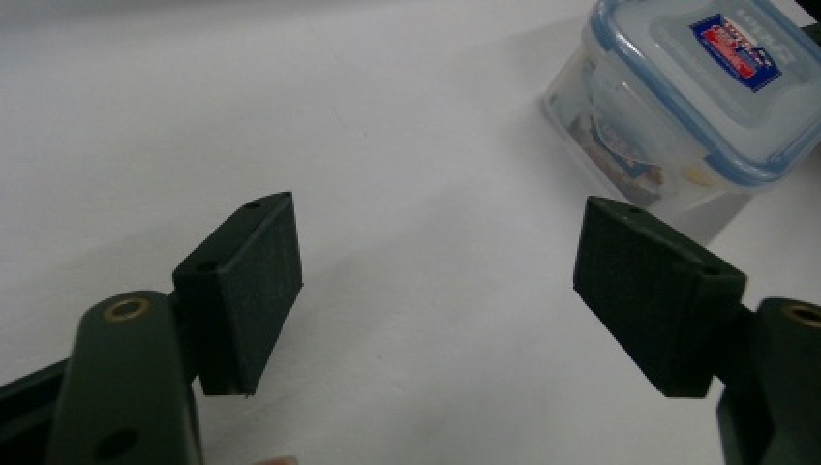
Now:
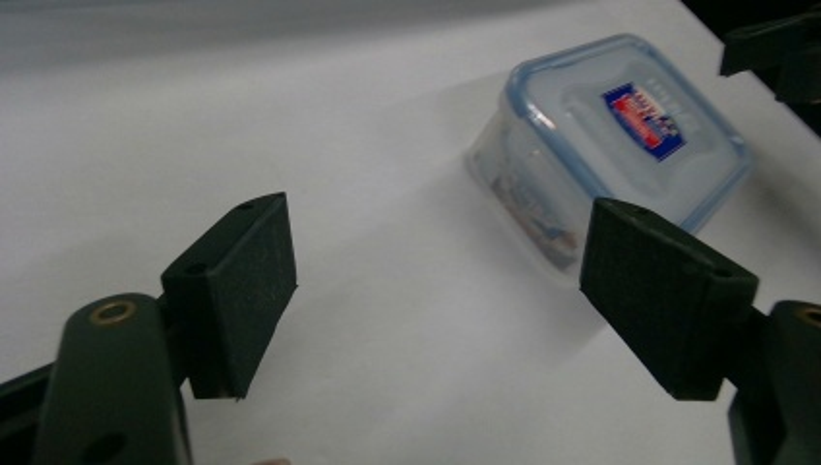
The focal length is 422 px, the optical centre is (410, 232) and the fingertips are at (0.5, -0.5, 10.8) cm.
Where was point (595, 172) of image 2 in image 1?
[689, 101]
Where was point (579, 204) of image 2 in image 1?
[671, 135]
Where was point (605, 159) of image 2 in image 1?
[697, 89]
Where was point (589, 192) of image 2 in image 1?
[683, 121]
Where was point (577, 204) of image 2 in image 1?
[670, 135]
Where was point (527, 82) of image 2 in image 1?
[614, 13]
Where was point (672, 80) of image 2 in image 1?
[762, 11]
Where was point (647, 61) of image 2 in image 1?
out of view
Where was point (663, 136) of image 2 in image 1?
[757, 67]
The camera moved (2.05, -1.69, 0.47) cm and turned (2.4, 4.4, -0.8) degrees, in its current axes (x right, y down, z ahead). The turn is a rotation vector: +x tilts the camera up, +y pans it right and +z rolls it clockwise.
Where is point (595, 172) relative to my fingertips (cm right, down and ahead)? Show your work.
Match in image 1: (689, 101)
Lens distortion: small
Corrected for the turn = (689, 101) rotated by (-2.4, -4.4, 0.8) degrees = (643, 129)
Parallax in x = 643 - 595 = 48 px
Pixels from centre = 643 - 410 = 233 px
Depth = (focal length * move right - pixels from centre * move ahead) / parallax = (422 * 2.05 - 233 * 0.47) / 48 = (865.1 - 109.51) / 48 = 755.59 / 48 = 15.7 cm
Right of the camera = (x - centre x) * depth / focal length = (595 - 410) * 15.7 / 422 = 6.9 cm
Down from the camera = (y - centre y) * depth / focal length = (172 - 232) * 15.7 / 422 = -2.2 cm
Offset = (right, down, depth) - fingertips = (6.9, -2.2, 15.7) - (0.5, -0.5, 10.8) = (6.4, -1.7, 4.9) cm
Would closing now pinch that exact spot? no
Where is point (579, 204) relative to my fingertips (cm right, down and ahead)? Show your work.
Match in image 1: (671, 135)
Lens distortion: small
Corrected for the turn = (671, 135) rotated by (-2.4, -4.4, 0.8) degrees = (627, 160)
Parallax in x = 627 - 579 = 48 px
Pixels from centre = 627 - 410 = 217 px
Depth = (focal length * move right - pixels from centre * move ahead) / parallax = (422 * 2.05 - 217 * 0.47) / 48 = (865.1 - 101.99) / 48 = 763.11 / 48 = 15.9 cm
Right of the camera = (x - centre x) * depth / focal length = (579 - 410) * 15.9 / 422 = 6.4 cm
Down from the camera = (y - centre y) * depth / focal length = (204 - 232) * 15.9 / 422 = -1.1 cm
Offset = (right, down, depth) - fingertips = (6.4, -1.1, 15.9) - (0.5, -0.5, 10.8) = (5.9, -0.6, 5.1) cm
Would closing now pinch that exact spot? no
